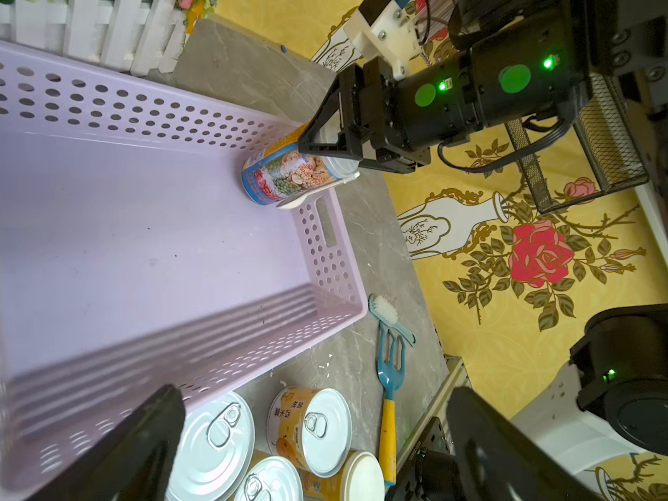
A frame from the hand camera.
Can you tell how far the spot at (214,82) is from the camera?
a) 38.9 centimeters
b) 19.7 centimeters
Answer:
a)
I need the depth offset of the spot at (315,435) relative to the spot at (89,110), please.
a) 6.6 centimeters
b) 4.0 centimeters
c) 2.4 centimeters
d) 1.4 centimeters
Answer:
a)
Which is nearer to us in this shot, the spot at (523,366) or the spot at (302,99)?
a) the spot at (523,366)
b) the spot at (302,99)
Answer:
b)
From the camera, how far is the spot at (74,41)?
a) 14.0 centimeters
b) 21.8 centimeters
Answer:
b)
